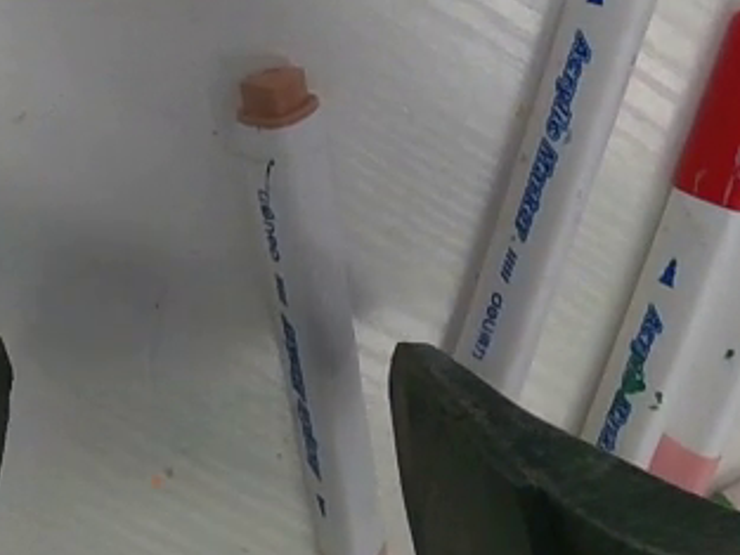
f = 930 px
(1) What's the difference between how far point (x=393, y=322) is and how far point (x=537, y=511) is from the camera?
Solution: 8.2cm
(2) i need the depth for point (x=169, y=421)
Solution: 16.5cm
(3) From where this photo was taken, how far away is point (x=140, y=109)?
Solution: 14.2cm
(4) From where this photo was taken, how far away is point (x=216, y=53)?
Solution: 14.1cm
(5) Tell me the distance from the viewpoint to point (x=102, y=175).
Solution: 14.5cm
(6) What depth does the camera see point (x=329, y=213) at?
Solution: 15.2cm
